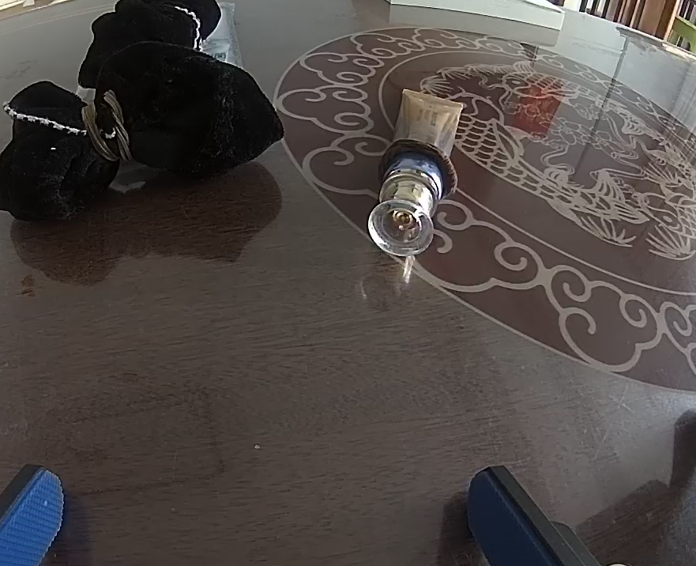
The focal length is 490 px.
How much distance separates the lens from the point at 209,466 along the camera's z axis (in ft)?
0.371

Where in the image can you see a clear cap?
(402,227)

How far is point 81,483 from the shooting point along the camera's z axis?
0.338ft

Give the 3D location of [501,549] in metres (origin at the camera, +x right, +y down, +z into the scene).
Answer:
(0.036, 0.056, 0.092)

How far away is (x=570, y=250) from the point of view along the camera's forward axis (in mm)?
191

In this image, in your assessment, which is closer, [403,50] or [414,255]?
[414,255]

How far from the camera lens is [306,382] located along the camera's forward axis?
134mm

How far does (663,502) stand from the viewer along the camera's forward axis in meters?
0.121

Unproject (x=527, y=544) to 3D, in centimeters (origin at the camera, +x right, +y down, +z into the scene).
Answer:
(3.8, 4.9, 8.2)

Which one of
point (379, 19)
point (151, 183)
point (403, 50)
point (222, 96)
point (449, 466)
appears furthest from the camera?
point (379, 19)

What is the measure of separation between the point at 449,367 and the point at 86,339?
111 mm

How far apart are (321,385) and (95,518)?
0.071m

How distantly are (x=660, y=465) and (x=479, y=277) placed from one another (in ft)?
0.306

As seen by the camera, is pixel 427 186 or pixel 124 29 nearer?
pixel 427 186

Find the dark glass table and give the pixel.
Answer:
(234,386)

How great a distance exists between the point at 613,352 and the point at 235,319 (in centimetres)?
13.3

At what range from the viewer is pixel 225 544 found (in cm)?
10.1

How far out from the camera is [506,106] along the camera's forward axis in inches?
10.84

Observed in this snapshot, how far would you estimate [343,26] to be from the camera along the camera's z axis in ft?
1.111
